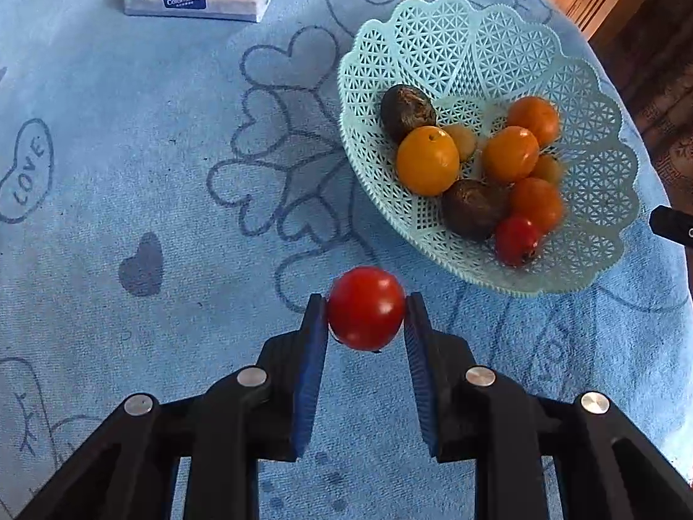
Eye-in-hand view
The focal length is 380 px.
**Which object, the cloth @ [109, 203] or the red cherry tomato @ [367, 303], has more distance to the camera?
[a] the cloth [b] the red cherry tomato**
[a] the cloth

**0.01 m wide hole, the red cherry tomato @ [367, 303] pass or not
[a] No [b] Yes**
[a] No

